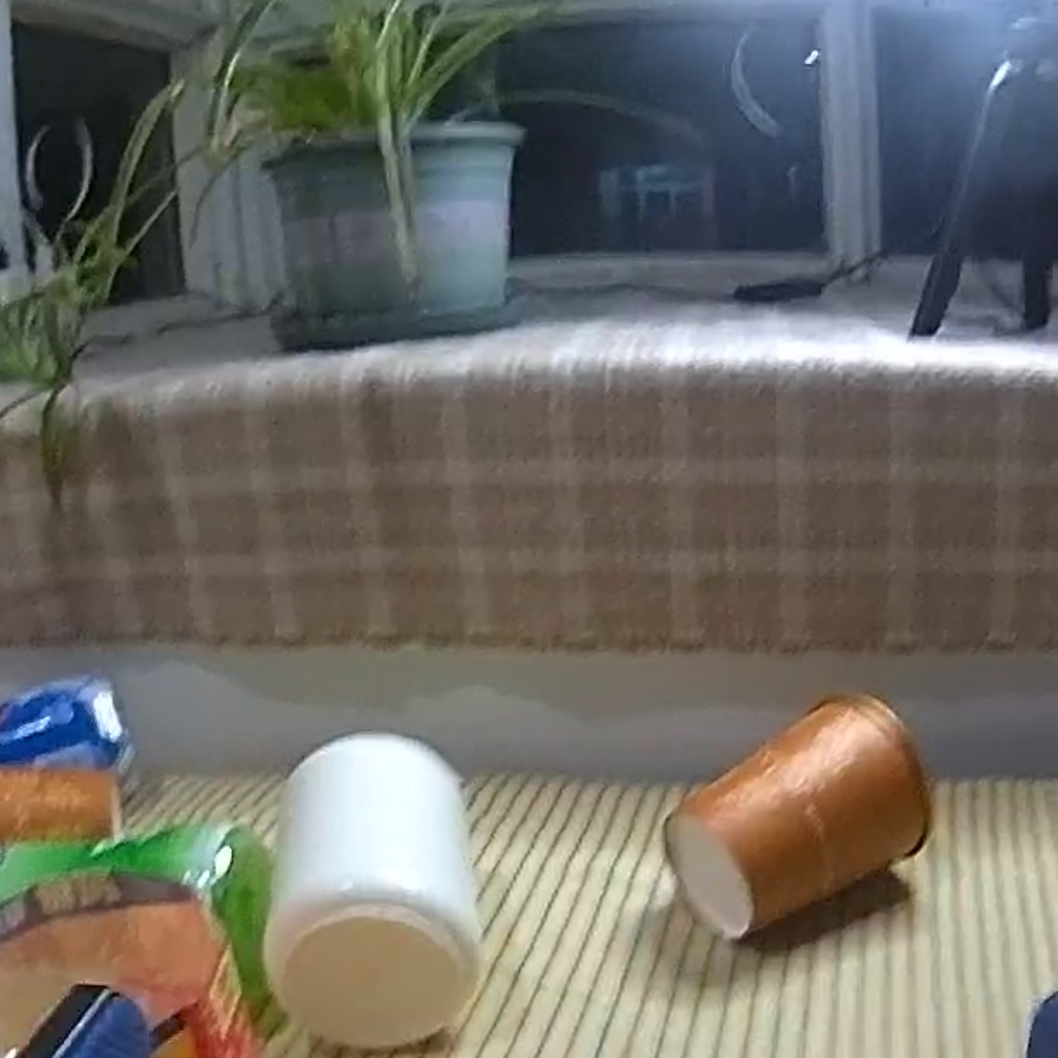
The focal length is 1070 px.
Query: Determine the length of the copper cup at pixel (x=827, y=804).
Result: approx. 0.100 m
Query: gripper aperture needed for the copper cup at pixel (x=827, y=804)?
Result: approx. 0.059 m
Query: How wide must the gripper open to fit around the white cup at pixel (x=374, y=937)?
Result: approx. 0.063 m
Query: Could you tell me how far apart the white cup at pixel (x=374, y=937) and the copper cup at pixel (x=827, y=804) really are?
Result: approx. 0.163 m
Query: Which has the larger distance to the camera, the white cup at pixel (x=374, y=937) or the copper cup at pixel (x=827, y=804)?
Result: the copper cup
